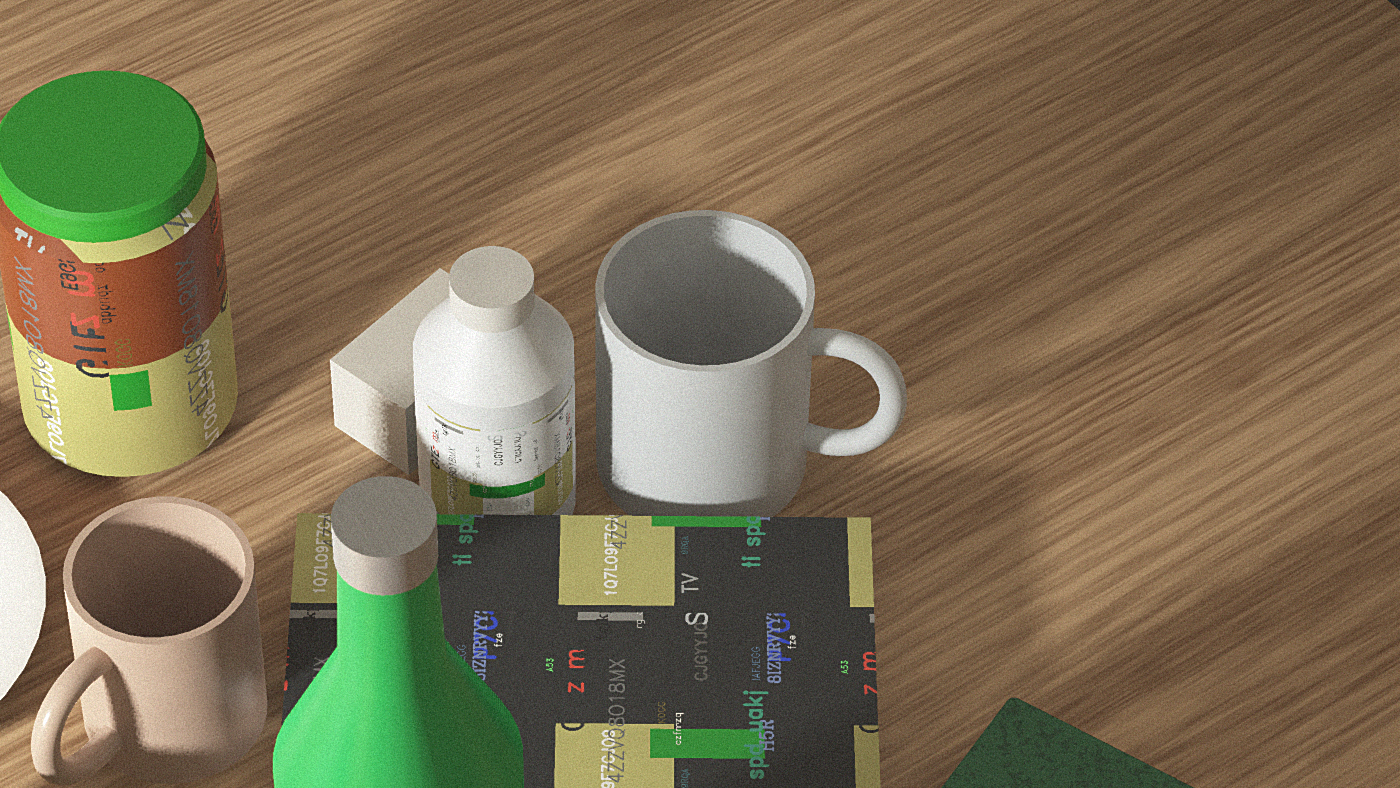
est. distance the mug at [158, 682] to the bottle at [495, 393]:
0.5 ft
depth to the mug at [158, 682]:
5.0 ft
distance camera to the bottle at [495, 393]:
5.1 ft
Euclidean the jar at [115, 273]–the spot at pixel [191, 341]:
0.2 ft
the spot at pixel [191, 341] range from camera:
5.3 ft
